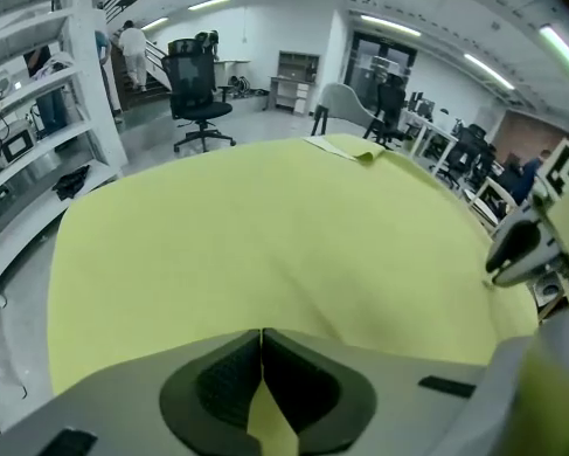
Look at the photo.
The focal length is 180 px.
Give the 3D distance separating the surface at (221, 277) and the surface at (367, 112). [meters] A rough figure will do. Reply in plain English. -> About 1.6m.
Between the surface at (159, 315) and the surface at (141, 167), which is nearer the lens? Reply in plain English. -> The surface at (159, 315) is closer.
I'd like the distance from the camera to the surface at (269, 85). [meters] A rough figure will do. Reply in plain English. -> Estimated at 3.3m.
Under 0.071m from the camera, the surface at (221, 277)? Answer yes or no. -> No
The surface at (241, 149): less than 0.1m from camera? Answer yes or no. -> No
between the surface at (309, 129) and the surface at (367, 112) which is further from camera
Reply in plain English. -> The surface at (309, 129), it's more distant.
